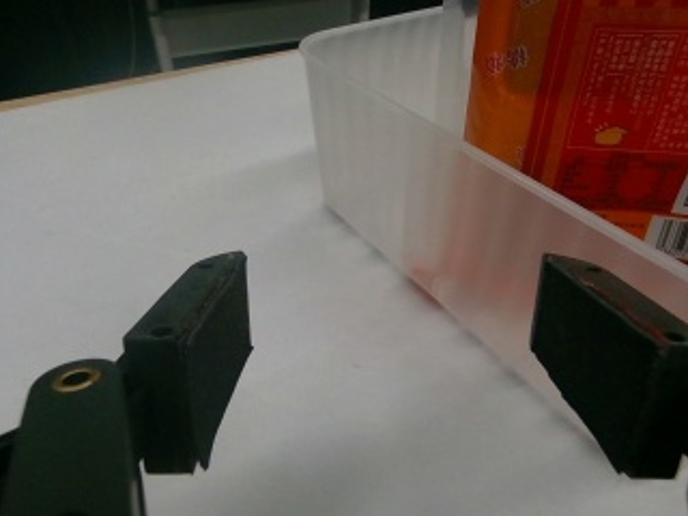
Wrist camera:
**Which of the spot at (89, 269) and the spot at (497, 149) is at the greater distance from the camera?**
spot at (89, 269)

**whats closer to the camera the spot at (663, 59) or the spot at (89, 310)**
spot at (663, 59)

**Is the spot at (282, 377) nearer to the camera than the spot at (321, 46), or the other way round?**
spot at (282, 377)

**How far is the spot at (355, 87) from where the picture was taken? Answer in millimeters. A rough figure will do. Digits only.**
201

